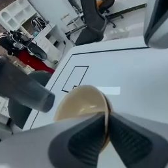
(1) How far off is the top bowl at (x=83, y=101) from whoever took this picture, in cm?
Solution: 19
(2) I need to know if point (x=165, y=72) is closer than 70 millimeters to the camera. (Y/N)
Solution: N
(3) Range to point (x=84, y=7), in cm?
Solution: 78
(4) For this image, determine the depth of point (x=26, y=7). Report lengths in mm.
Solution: 2181
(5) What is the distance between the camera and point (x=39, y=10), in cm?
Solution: 256
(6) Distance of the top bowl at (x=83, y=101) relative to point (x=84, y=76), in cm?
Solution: 11
